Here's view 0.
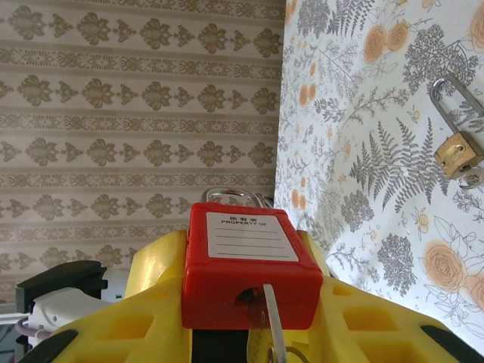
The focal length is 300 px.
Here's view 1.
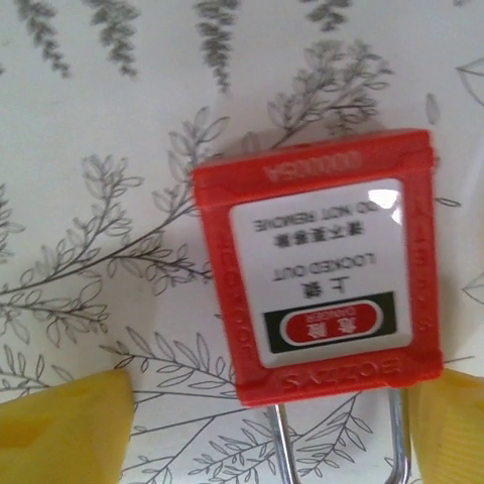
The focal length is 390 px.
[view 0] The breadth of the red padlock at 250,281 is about 4 cm.
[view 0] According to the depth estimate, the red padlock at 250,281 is 8 cm from the camera.
